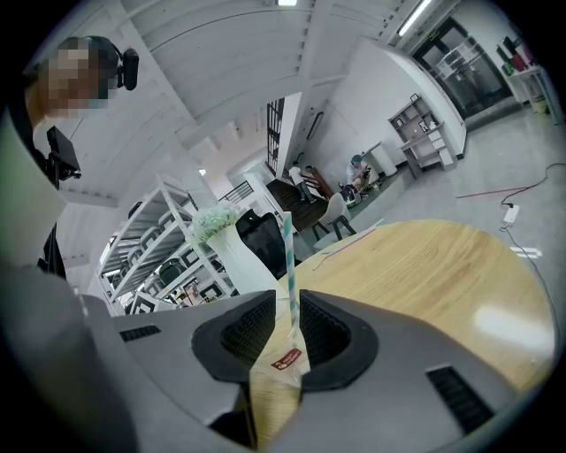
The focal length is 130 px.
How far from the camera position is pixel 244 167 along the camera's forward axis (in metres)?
6.720

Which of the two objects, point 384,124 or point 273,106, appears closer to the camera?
point 384,124

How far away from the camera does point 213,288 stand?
3.985 feet

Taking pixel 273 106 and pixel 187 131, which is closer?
pixel 187 131

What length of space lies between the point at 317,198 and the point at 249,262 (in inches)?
172.34

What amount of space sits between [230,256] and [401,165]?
12.225 feet

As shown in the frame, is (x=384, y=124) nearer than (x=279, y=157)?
Yes

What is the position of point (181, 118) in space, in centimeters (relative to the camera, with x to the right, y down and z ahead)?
(-149.0, -155.9, 133.7)

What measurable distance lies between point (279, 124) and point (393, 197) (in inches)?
151.43

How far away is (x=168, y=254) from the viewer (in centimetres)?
157.4

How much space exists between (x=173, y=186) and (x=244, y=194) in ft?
19.756

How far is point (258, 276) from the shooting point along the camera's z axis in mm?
281

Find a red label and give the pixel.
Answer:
(286,358)

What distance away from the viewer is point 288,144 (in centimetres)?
390.9

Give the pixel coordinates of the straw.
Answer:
(289,255)

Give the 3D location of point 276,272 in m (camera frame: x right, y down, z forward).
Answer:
(-0.080, 0.458, 1.276)

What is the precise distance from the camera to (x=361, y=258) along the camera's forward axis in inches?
11.43

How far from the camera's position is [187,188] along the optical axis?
4.987 feet

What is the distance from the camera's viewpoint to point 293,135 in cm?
351.2
